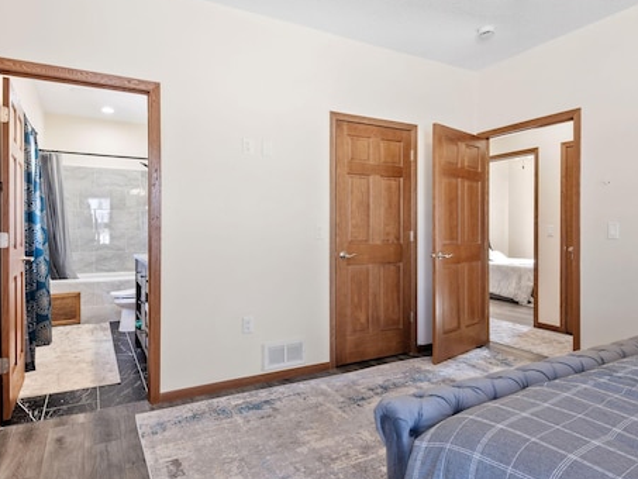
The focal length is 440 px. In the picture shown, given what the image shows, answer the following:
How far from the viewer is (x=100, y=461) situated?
7.05 feet

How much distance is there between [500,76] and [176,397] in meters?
3.77

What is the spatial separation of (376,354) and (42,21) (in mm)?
3244

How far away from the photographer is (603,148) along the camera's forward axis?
124 inches

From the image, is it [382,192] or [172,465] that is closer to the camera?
[172,465]

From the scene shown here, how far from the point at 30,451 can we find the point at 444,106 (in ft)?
12.8

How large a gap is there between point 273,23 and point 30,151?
7.17 feet

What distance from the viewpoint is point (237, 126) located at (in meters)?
3.08

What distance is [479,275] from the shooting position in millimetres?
4082

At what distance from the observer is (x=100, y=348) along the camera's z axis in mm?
4126

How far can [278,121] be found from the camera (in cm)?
324

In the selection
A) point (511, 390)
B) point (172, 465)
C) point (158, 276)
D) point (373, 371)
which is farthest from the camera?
point (373, 371)

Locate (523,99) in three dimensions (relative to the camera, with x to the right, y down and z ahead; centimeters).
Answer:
(177, -121, 375)

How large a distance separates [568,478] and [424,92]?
11.9 feet

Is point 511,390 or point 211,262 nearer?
point 511,390

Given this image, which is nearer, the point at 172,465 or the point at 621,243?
the point at 172,465

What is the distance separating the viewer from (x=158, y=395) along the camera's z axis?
2837 millimetres

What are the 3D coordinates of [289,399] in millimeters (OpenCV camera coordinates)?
(-189, 1030, 2854)

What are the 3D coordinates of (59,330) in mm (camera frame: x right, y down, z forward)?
(-2791, 978, 4818)

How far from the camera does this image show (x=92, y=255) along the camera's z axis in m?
6.02

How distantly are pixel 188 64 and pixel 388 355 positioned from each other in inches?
108

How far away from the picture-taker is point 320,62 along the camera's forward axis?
11.2ft

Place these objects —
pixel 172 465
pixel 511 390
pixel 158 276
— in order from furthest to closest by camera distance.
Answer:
pixel 158 276
pixel 172 465
pixel 511 390
